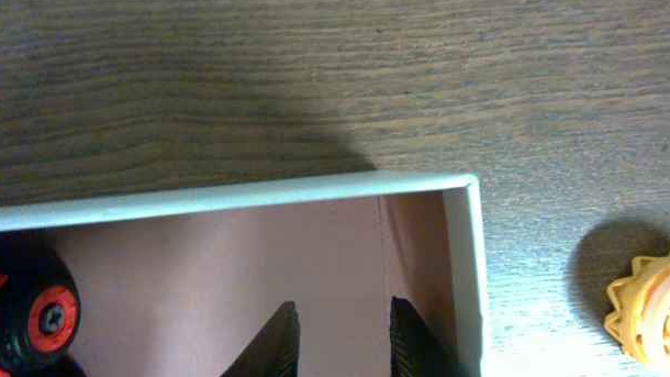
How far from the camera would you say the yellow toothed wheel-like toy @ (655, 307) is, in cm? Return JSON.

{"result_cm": 13.1}

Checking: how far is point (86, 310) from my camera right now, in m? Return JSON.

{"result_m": 0.145}

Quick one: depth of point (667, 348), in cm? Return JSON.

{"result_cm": 13.2}

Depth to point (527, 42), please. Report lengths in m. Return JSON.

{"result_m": 0.146}

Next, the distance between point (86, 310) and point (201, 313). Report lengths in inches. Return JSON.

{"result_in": 1.9}

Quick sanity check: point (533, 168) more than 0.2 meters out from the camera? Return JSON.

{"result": false}

